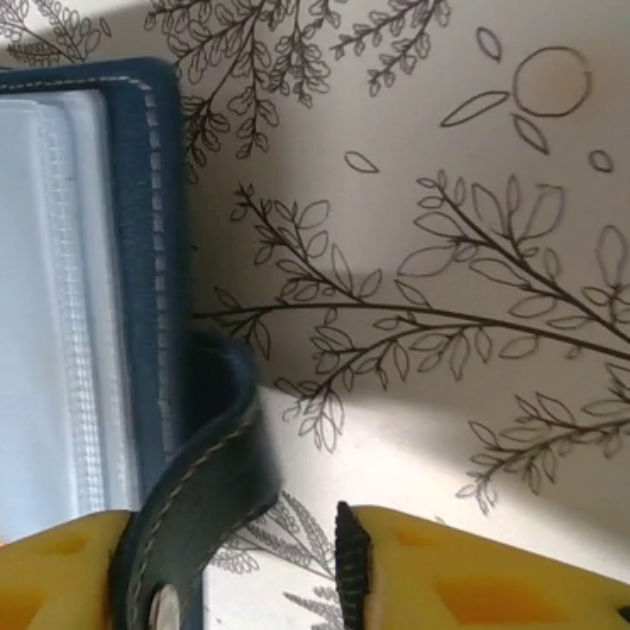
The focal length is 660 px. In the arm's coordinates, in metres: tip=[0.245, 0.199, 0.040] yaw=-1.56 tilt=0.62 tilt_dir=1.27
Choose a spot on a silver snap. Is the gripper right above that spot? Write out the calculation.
Silver snap: pixel (165, 617)
Where the gripper would land: (240, 537)
Offset right in the picture ≈ -0.001 m
Offset up in the picture ≈ -0.003 m
Picture right, in the arm's axes = (cos(yaw), sin(yaw)) = (cos(-1.56), sin(-1.56)) = (0.011, -1.000)
Picture up, in the arm's axes = (-sin(yaw), cos(yaw)) = (1.000, 0.011)
Move = offset right × picture right + offset up × picture up = -0.001 × (0.011, -1.000) + (-0.003) × (1.000, 0.011) = (-0.003, 0.001) m
New position = tip + move = (0.245, 0.199) + (-0.003, 0.001) = (0.242, 0.200) m
Distance to move = √((-0.003)² + 0.001²) = 0.003 m
Lined up (within 0.02 m)? 0.003 < 0.02, so yes
